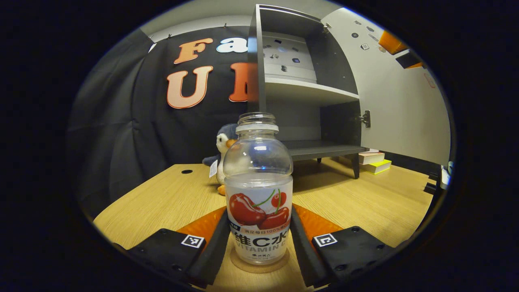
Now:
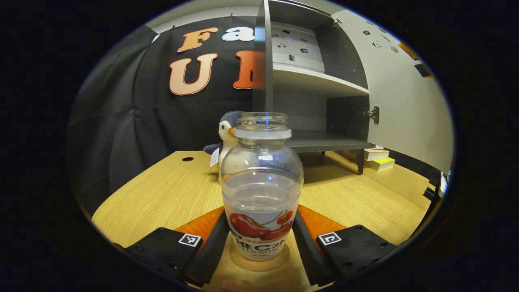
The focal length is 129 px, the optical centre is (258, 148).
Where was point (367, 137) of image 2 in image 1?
[360, 142]
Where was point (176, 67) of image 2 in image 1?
[173, 80]
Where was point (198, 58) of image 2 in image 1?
[195, 71]
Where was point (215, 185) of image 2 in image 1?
[215, 195]
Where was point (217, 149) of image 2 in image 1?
[215, 161]
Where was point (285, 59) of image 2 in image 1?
[277, 70]
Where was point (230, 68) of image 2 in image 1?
[225, 81]
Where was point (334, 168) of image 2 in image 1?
[330, 174]
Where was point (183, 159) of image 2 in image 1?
[182, 171]
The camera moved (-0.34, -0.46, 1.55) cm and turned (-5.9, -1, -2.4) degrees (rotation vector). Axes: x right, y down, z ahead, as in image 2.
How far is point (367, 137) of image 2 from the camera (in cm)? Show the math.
Same point in image 1: (360, 142)
Lens distortion: too large to triangulate
Estimated depth ≈ 30.5 cm
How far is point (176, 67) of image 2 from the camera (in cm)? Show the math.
Same point in image 1: (173, 80)
Lens distortion: too large to triangulate
Estimated depth ≈ 50.3 cm
